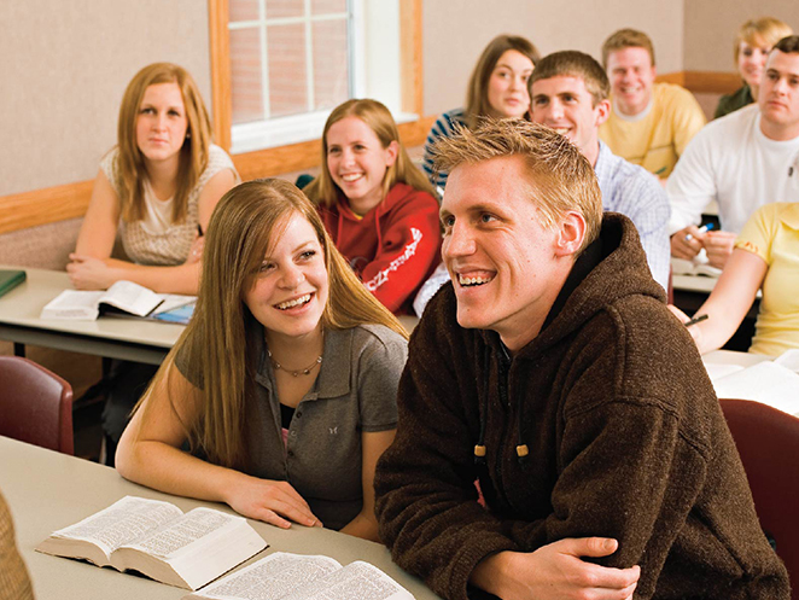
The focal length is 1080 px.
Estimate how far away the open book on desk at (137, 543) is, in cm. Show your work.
Edge pixels: (36, 550), (266, 544)
Physical size ≈ 36.8 cm
Apparent size = √((266 - 36)² + (550 - 544)²) = 230 px
Depth = focal length · physical size / apparent size = 1080 · 36.8 / 230 = 172.8 cm
